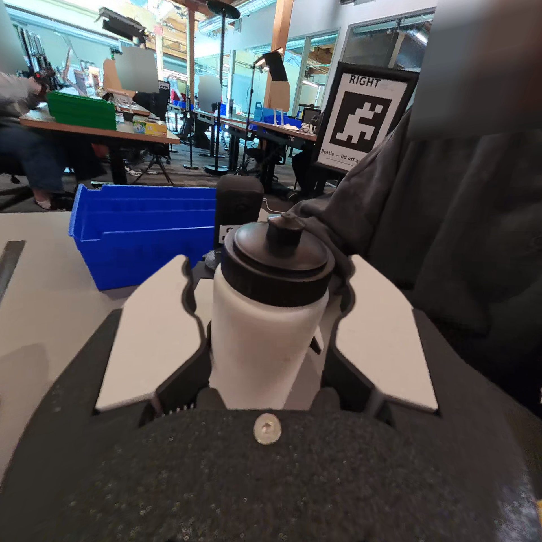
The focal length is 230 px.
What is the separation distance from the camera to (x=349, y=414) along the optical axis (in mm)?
52

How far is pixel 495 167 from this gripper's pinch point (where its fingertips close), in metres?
0.423

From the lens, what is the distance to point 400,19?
3.262m

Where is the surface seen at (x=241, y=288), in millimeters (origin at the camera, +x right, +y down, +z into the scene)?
(-15, 9, 116)

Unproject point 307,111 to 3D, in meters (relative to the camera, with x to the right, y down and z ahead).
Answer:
(0.525, -2.270, 3.239)

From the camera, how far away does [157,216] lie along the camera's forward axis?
1.670 ft

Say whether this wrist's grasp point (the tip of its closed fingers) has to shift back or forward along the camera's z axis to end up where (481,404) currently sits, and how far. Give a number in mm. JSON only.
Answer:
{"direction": "back", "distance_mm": 86}

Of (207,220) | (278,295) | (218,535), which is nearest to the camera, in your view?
(218,535)

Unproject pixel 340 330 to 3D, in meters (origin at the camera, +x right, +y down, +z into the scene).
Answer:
(0.023, 0.020, 0.077)

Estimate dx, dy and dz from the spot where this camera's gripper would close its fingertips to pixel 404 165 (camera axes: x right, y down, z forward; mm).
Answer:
(268, -202, 312)

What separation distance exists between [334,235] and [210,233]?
26.1cm

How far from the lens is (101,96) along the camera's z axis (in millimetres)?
2328

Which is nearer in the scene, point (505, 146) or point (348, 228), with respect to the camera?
point (505, 146)

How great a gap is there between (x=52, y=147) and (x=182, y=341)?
6.593 feet

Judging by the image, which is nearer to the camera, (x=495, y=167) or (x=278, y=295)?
(x=278, y=295)

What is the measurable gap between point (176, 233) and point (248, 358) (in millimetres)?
270

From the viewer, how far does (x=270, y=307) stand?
0.386 ft

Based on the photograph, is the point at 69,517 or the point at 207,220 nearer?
the point at 69,517

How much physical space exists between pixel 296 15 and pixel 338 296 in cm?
660.4

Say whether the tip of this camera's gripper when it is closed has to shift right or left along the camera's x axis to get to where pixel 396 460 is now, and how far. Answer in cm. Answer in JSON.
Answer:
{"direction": "right", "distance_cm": 2.6}

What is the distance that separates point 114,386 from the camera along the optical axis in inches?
2.40

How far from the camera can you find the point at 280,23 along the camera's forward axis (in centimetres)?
328.2

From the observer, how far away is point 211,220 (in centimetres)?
57.8

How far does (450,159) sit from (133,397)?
0.545m

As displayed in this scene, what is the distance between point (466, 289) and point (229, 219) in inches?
15.48

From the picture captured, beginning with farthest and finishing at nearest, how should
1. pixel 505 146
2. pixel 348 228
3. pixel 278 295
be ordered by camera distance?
pixel 348 228 → pixel 505 146 → pixel 278 295

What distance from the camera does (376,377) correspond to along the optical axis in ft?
0.207
